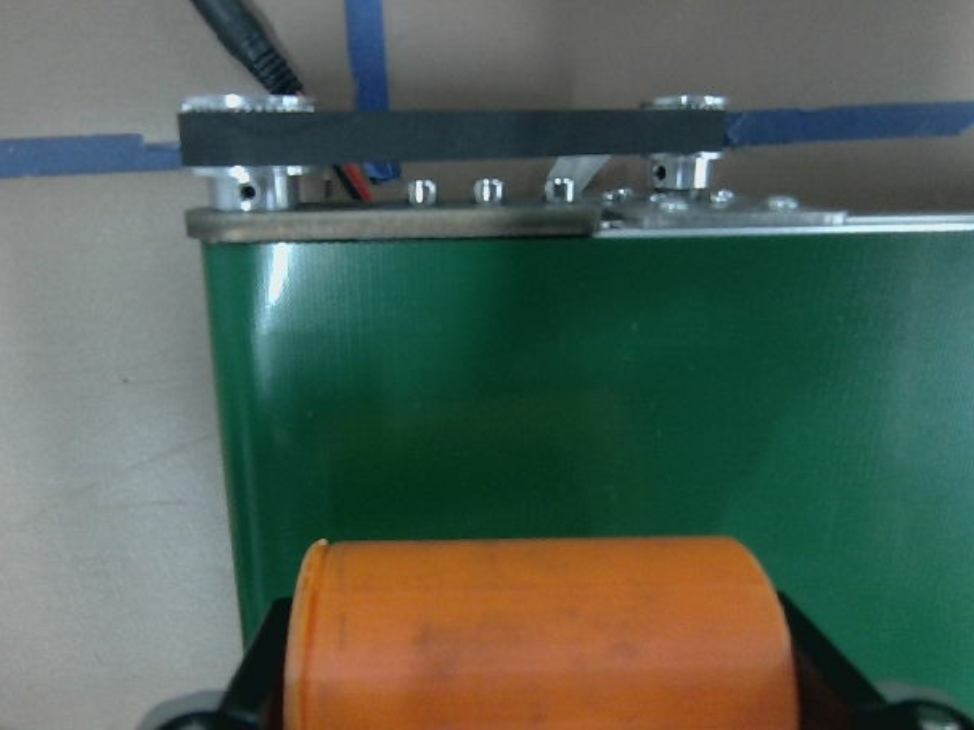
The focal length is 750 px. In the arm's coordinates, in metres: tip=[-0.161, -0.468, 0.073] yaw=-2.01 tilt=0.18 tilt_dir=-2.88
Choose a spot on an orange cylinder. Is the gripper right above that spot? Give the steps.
Orange cylinder: at (508, 634)
Spot straight below the gripper: (512, 585)
Error right in the image ≈ -0.008 m
Error up in the image ≈ 0.019 m, ignoring height (the point only appears below the landing spot because of the viewpoint)
Image right, in the arm's axes = (cos(yaw), sin(yaw)) = (cos(-2.01), sin(-2.01)) = (-0.425, -0.905)
Image up, in the arm's axes = (-sin(yaw), cos(yaw)) = (0.905, -0.425)
Move = error right * image right + error up * image up = -0.008 * (-0.425, -0.905) + 0.019 * (0.905, -0.425) = (0.021, -0.001) m
Goal = tip + move = (-0.161, -0.468) + (0.021, -0.001) = (-0.140, -0.469) m
Distance to move = sqrt(0.021^2 + (-0.001)^2) = 0.021 m
Lined up (within 0.02 m)? 0.021 >= 0.02, so no
